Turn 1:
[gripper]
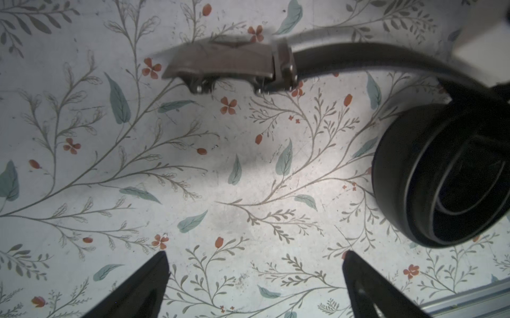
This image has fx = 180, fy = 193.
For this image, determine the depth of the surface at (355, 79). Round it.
15 centimeters.

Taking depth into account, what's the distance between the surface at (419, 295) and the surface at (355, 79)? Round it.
25 centimeters.

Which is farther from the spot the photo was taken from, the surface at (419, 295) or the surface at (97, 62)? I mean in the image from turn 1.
The surface at (419, 295).

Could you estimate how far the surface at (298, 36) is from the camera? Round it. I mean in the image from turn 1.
14 centimeters.

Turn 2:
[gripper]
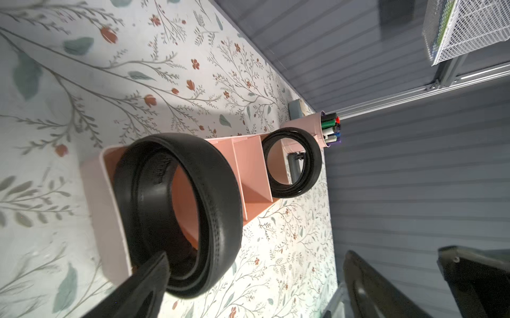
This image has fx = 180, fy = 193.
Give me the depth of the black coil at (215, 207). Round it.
11 centimeters.

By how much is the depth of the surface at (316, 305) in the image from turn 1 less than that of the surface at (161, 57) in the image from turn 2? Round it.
5 centimeters.

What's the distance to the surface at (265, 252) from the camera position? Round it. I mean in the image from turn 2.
38 centimeters.

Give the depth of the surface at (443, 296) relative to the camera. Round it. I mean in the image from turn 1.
21 centimeters.

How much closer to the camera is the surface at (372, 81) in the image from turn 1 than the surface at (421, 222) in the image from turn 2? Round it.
52 centimeters.

